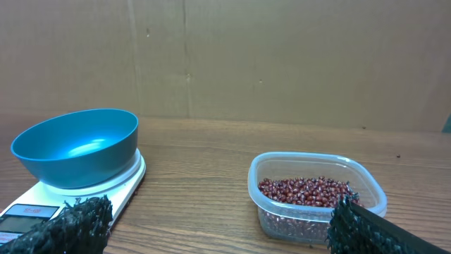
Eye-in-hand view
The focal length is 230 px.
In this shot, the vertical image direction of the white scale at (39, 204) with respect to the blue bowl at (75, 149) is down.
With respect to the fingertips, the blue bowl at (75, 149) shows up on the left side of the frame.
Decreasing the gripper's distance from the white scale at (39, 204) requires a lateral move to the left.
